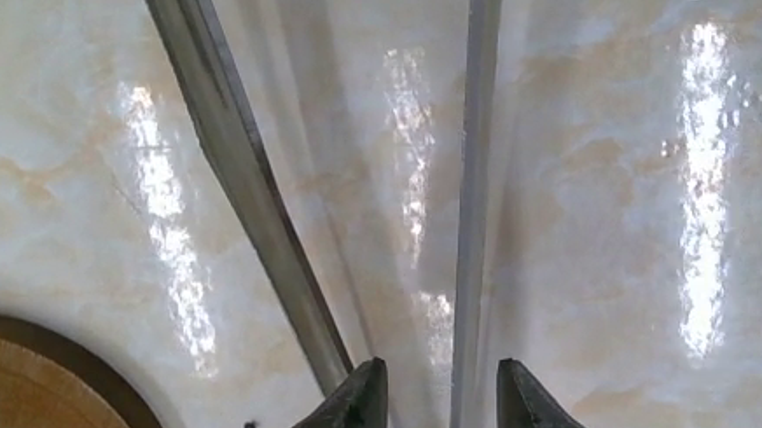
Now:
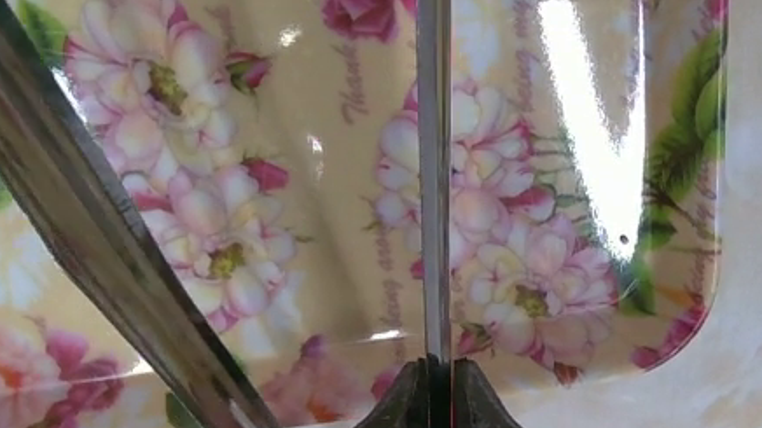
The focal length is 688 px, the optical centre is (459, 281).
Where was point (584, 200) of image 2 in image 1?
out of view
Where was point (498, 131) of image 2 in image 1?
out of view
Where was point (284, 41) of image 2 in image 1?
out of view
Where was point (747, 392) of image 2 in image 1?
out of view
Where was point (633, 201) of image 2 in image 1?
out of view
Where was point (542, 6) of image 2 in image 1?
out of view
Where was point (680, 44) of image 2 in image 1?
out of view
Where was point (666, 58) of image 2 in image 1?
out of view
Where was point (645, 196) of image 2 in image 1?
out of view
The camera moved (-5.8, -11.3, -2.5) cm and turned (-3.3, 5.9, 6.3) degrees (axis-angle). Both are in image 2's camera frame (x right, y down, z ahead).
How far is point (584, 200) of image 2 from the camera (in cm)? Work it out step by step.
In image 1: out of view, so can't triangulate
Estimated depth ≈ 15.0 cm
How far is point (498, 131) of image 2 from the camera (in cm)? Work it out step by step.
In image 1: out of view, so can't triangulate
Estimated depth ≈ 14.2 cm
